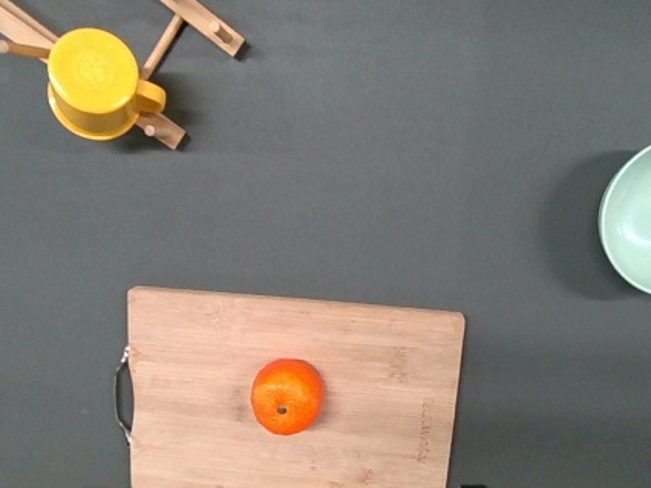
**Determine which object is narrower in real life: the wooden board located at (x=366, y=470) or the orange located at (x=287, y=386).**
orange

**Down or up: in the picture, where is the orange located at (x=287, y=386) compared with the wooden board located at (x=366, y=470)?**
up

